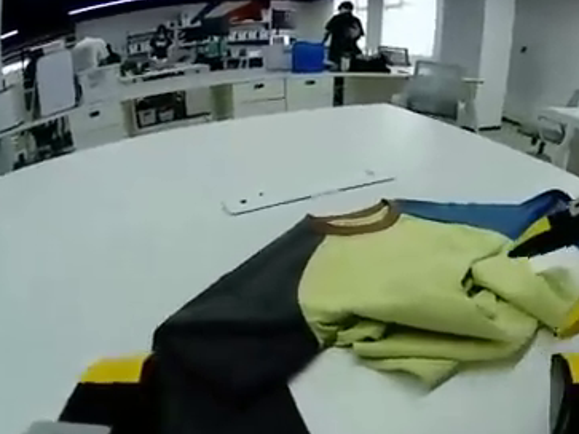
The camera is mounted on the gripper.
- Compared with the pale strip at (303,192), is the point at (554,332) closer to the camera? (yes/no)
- Yes.
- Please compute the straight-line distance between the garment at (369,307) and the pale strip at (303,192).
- Roughly 28.9 cm.
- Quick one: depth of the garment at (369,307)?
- Roughly 26.5 cm.
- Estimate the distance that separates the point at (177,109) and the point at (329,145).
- Roughly 431.8 cm.
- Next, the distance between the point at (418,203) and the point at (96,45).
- Roughly 443.0 cm.
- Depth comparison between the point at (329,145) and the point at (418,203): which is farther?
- The point at (329,145).
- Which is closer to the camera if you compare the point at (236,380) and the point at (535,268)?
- The point at (236,380).
